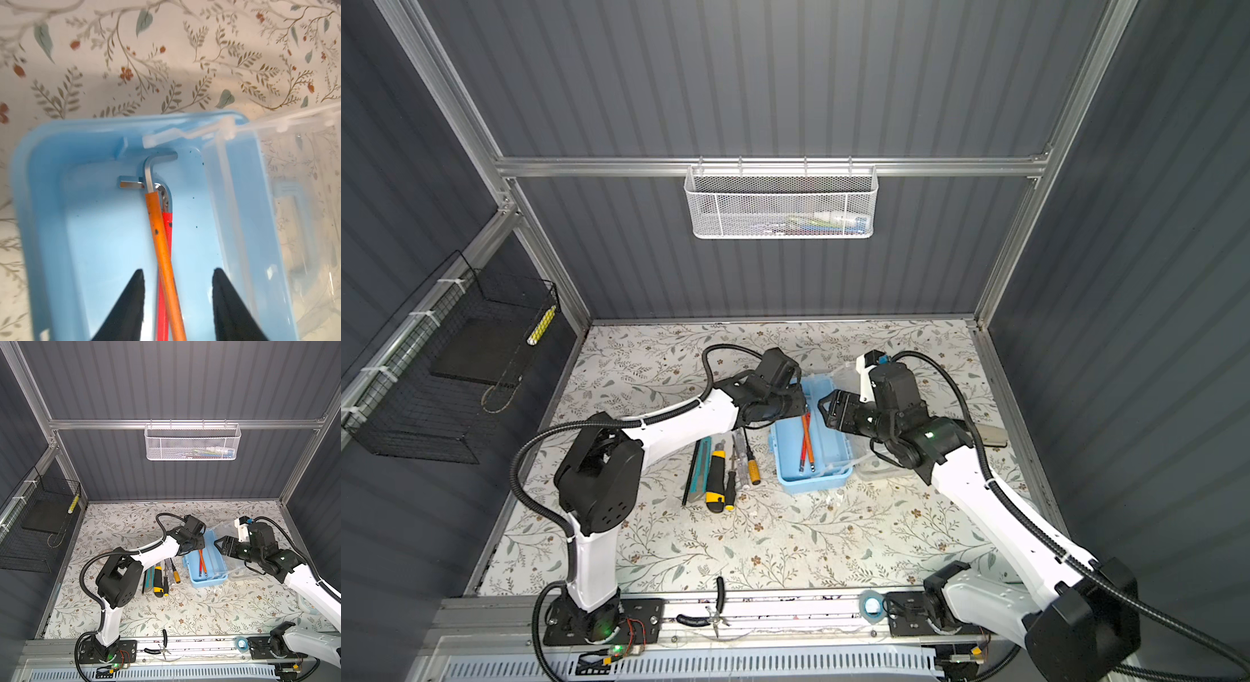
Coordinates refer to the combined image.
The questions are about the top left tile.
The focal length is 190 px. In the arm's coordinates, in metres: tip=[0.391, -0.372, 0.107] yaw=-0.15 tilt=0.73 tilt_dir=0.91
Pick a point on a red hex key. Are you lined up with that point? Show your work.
Red hex key: at (166, 224)
Spot straight below the gripper: (137, 246)
Offset right in the image ≈ 0.025 m
Offset up in the image ≈ 0.017 m
Image right, in the arm's axes = (cos(yaw), sin(yaw)) = (cos(-0.15), sin(-0.15)) = (0.989, -0.149)
Image up, in the arm's axes = (-sin(yaw), cos(yaw)) = (0.149, 0.989)
Move = offset right × image right + offset up × image up = 0.025 × (0.989, -0.149) + 0.017 × (0.149, 0.989) = (0.027, 0.013) m
New position = tip + move = (0.391, -0.372) + (0.027, 0.013) = (0.418, -0.359) m
Length of the move = √(0.027² + 0.013²) = 0.030 m
Lined up (within 0.02 m)? 0.030 ≥ 0.02, so no
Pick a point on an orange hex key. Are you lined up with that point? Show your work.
Orange hex key: at (161, 245)
Spot straight below the gripper: (137, 246)
Offset right in the image ≈ 0.017 m
Offset up in the image ≈ 0.003 m
Image right, in the arm's axes = (cos(yaw), sin(yaw)) = (cos(-0.15), sin(-0.15)) = (0.989, -0.149)
Image up, in the arm's axes = (-sin(yaw), cos(yaw)) = (0.149, 0.989)
Move = offset right × image right + offset up × image up = 0.017 × (0.989, -0.149) + 0.003 × (0.149, 0.989) = (0.017, 0.000) m
New position = tip + move = (0.391, -0.372) + (0.017, 0.000) = (0.408, -0.372) m
Length of the move = √(0.017² + 0.000²) = 0.017 m
Lined up (within 0.02 m)? 0.017 < 0.02, so yes
